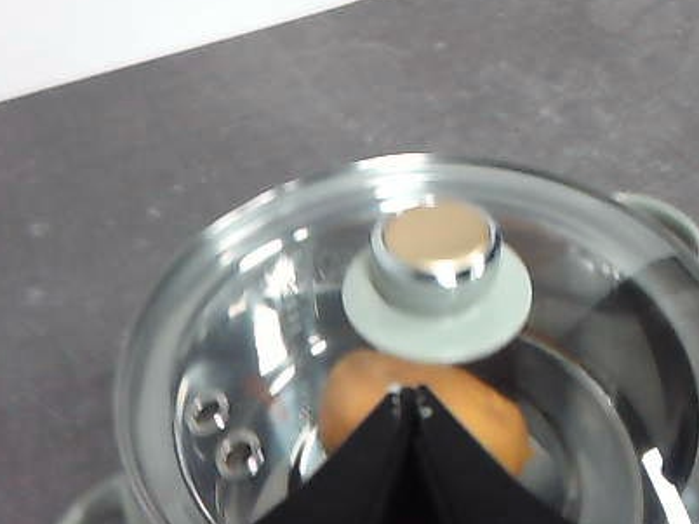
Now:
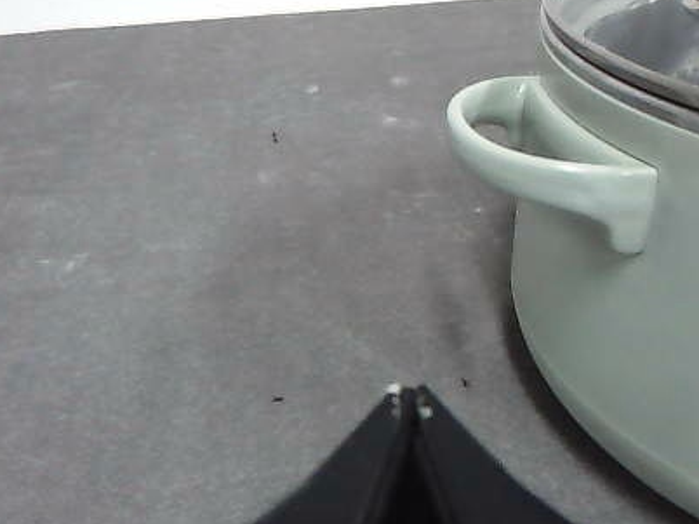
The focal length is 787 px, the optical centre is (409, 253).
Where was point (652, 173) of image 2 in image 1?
out of view
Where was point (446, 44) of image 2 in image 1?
[83, 157]
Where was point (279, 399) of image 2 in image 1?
out of view
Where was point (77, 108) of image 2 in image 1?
out of view
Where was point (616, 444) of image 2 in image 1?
out of view
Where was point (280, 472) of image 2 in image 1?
out of view
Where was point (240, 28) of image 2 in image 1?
out of view
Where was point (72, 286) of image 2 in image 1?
out of view
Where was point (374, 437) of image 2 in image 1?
on the gripper
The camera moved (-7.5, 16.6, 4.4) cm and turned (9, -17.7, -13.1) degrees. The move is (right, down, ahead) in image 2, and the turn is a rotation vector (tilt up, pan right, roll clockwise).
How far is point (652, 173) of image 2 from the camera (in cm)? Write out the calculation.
Same point in image 1: out of view, so can't triangulate
Depth ≈ 19.1 cm
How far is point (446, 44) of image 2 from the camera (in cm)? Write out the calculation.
Same point in image 1: (83, 157)
Lens distortion: small
Corrected for the turn = (83, 157) rotated by (-9, 17.7, 13.1) degrees = (357, 244)
Shift in y = 244 - 44 = 200 px
Pixels from centre = 244 - 253 = -9 px
Depth = (focal length · move down - pixels from centre · move ahead) / shift = (787 · 16.6 - (-9) · 4.4) / 200 = (13064.2 - (-39.6)) / 200 = 13103.8 / 200 = 65.5 cm
